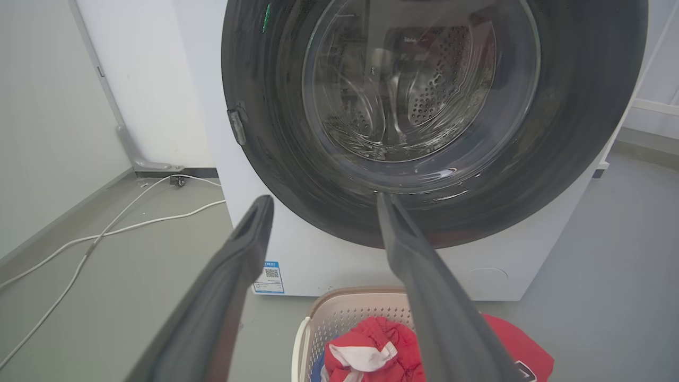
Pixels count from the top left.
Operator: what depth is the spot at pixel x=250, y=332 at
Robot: 55.9 centimetres
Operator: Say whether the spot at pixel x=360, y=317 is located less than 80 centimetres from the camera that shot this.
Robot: yep
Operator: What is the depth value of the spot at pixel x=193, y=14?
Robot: 30.7 centimetres
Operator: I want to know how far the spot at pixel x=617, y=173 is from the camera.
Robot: 104.6 centimetres
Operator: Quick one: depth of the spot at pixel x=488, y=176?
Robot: 37.7 centimetres
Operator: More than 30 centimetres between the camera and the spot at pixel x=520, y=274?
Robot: yep
